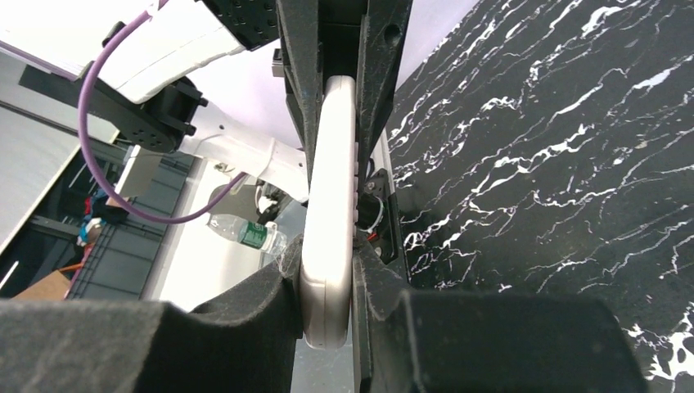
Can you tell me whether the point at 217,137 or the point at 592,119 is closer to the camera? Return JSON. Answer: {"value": "point at 592,119"}
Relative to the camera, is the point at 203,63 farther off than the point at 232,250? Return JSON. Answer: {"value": false}
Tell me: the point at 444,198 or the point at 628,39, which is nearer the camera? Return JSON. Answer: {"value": "point at 628,39"}
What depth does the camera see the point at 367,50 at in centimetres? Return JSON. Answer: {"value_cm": 16.8}
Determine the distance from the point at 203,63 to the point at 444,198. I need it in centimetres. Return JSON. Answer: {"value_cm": 35.0}
